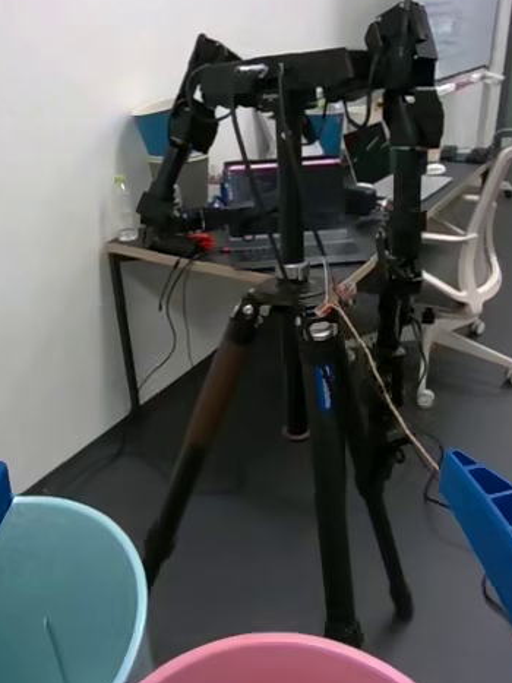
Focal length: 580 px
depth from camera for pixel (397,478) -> 1.80 m
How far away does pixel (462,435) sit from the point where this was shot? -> 2.01 m
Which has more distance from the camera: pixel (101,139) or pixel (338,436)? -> pixel (101,139)
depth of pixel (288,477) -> 1.80 m
